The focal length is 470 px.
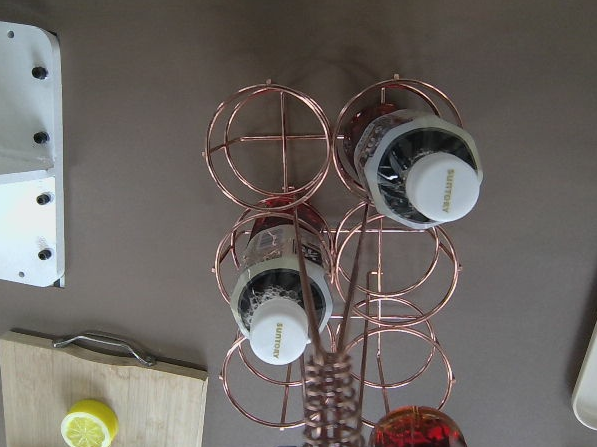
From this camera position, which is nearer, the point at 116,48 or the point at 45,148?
the point at 116,48

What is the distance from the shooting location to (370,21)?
390 millimetres

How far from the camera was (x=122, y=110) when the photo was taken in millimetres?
437

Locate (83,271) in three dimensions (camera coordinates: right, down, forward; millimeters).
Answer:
(-230, 51, 496)

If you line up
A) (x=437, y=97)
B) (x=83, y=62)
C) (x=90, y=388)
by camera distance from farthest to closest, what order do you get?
(x=90, y=388) > (x=83, y=62) > (x=437, y=97)

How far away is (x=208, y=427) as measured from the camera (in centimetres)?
54.0

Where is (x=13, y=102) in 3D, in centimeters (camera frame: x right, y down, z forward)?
(-26.9, -11.4, 43.6)

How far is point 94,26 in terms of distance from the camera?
417 mm

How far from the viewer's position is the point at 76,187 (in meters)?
0.467

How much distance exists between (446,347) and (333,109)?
0.865 ft

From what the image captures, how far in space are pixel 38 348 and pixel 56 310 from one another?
50 millimetres

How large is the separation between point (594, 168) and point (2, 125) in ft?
1.787

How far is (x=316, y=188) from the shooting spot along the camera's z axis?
1.385 feet

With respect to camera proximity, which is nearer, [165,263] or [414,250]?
[414,250]

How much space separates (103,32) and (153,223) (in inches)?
7.18

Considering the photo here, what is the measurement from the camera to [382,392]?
0.499m

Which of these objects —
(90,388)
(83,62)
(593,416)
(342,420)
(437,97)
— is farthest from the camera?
(90,388)

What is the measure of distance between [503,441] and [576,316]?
0.161m

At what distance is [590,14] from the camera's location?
0.370m

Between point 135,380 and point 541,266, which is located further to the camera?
point 135,380

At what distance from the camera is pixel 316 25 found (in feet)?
1.297

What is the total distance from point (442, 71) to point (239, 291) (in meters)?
0.256

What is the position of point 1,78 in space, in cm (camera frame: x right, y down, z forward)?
(-27.7, -13.5, 43.0)
